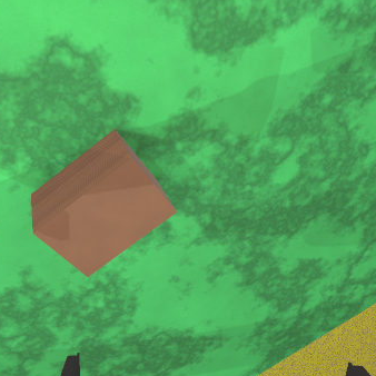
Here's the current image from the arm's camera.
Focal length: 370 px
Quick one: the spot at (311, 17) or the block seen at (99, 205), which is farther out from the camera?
the spot at (311, 17)
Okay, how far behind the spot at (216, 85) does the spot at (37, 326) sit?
about 4.4 cm
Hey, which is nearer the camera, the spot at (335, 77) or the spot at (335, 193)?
the spot at (335, 77)
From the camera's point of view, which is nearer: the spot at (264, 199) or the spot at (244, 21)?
the spot at (244, 21)
